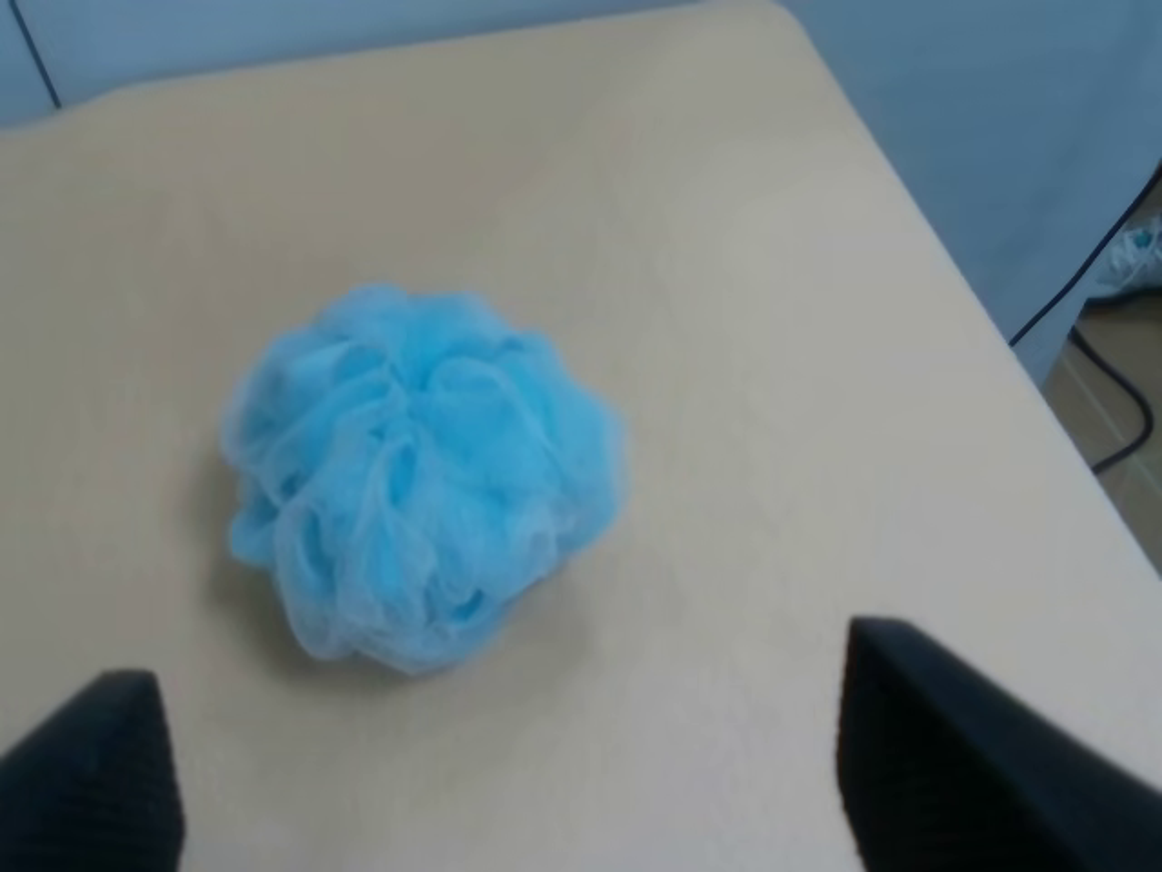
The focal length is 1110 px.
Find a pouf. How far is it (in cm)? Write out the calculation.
Location: (422, 476)
Edge pixels: (276, 585), (544, 340)
Size in the image = √((544 - 276)² + (585 - 340)²) = 363 px
Real size ≈ 12.5 cm
Depth = focal length × real size / size in the image = 1110 × 12.5 / 363 = 38.2 cm
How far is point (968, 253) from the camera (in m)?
0.99
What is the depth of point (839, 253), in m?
0.55
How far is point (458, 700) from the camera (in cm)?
40.9
